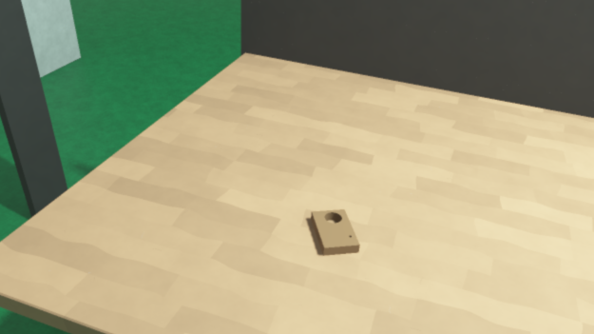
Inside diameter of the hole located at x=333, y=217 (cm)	2.6
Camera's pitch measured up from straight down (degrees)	58
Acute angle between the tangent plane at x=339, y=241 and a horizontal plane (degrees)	1
